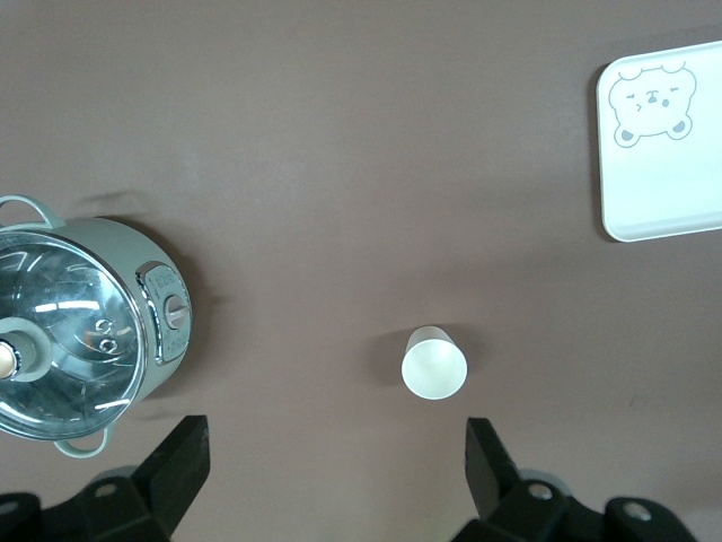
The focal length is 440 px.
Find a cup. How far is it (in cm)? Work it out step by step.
Pixel: (434, 364)
Edge pixels: (408, 387), (452, 343)
Span in the image = sqrt((452 - 408)**2 + (387 - 343)**2) = 62 px
Actual span ~ 7.5 cm
Distance from the camera = focal length * actual span / span in the image = 440 * 7.5 / 62 = 53.2 cm
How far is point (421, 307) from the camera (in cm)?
59.4
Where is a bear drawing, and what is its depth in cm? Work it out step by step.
Pixel: (650, 101)
Edge pixels: (614, 111), (689, 100)
Span in the image = sqrt((689 - 614)**2 + (111 - 100)**2) = 76 px
Actual span ~ 8.9 cm
Distance from the camera = focal length * actual span / span in the image = 440 * 8.9 / 76 = 51.5 cm
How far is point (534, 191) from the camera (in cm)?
55.7
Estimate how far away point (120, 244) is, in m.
0.504
